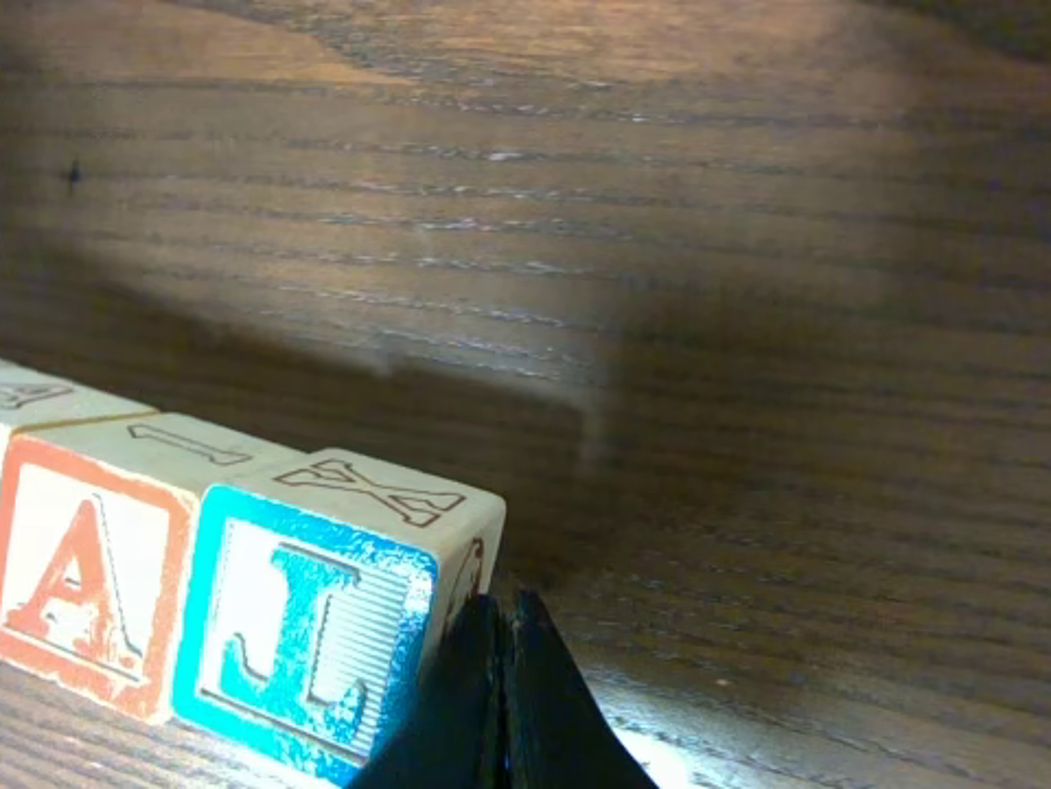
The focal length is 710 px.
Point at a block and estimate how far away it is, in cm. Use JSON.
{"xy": [106, 481], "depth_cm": 8.3}
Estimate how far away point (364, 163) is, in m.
0.107
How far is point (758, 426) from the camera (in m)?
0.095
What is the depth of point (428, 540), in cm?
7.8
